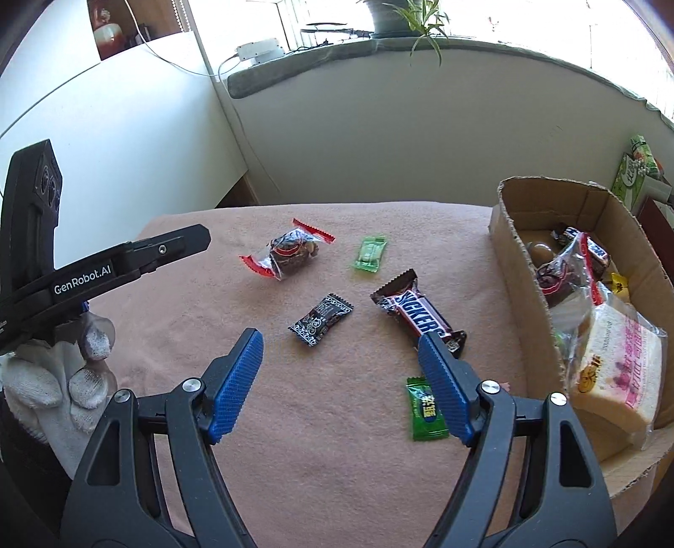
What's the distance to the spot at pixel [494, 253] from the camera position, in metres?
0.216
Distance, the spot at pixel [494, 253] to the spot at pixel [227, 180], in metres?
0.729
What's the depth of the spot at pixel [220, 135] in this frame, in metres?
0.637
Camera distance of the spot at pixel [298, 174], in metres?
0.738
